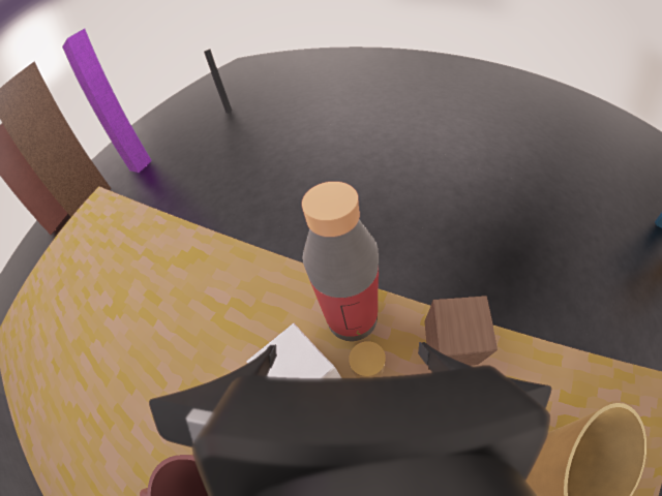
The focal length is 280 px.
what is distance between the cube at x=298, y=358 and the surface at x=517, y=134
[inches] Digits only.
87.3
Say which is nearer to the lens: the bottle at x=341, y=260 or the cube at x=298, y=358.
bottle
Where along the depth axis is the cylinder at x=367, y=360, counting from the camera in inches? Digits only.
8.4
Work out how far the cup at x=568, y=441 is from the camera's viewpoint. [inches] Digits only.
4.0
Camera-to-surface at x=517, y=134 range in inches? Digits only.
63.9
